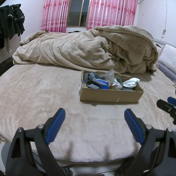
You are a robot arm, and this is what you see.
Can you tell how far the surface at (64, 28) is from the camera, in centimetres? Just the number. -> 210.3
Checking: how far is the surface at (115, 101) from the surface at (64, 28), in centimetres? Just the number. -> 281.3
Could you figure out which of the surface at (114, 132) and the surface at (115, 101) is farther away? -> surface at (115, 101)
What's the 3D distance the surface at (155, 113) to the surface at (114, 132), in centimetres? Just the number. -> 22.8
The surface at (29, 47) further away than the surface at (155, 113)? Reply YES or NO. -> YES.
